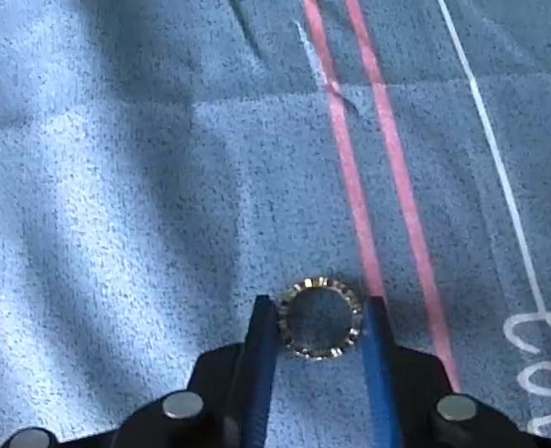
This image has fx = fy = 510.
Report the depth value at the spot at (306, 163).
0.142 m

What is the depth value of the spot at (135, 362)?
0.129 m

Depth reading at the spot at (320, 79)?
0.148 m

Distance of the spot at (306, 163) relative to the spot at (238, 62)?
0.040 m

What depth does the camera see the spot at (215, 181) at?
0.141 m

